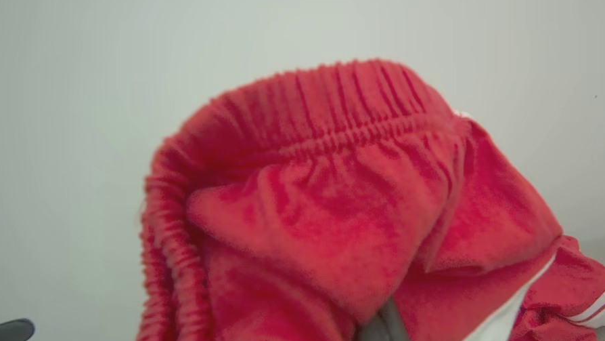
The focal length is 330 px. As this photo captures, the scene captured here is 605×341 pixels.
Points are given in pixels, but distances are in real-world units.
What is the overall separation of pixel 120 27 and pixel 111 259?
470 millimetres

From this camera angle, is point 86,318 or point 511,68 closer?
point 511,68

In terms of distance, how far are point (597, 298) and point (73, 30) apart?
0.863 metres

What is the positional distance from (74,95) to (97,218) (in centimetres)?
24.6

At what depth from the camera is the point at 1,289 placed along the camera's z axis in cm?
79.1

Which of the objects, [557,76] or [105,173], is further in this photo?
[105,173]

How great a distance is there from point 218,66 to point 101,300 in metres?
0.590

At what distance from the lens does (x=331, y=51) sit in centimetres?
64.5

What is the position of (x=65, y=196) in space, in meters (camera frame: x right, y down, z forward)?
(-0.488, 0.057, 0.738)

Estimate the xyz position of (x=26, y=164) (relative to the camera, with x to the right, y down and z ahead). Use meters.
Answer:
(-0.557, -0.010, 0.731)

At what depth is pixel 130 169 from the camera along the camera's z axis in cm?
71.7

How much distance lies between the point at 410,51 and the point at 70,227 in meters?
0.785

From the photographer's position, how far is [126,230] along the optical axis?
0.743 m

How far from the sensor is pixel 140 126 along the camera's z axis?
0.699 m

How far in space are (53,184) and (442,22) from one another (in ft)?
2.724

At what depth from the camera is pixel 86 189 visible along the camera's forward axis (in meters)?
0.732

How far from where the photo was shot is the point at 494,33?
0.614m

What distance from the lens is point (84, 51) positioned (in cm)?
67.8

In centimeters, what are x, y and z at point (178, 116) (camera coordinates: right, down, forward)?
(-23.7, -10.2, 68.9)

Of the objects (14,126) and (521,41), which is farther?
(14,126)

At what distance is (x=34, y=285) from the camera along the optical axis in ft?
2.569
